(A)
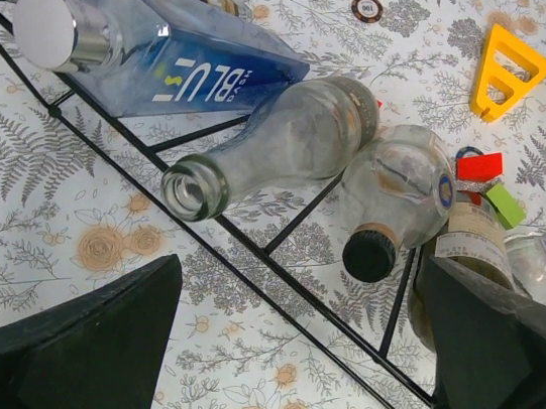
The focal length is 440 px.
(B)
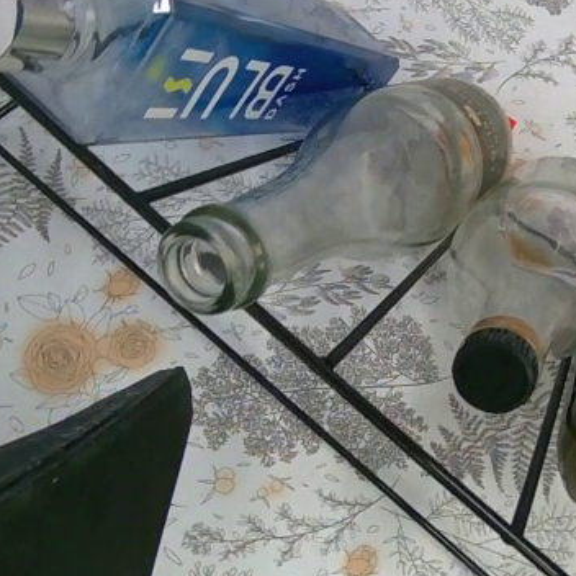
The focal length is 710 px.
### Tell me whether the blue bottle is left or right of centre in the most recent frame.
Left

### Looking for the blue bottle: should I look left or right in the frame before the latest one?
Left

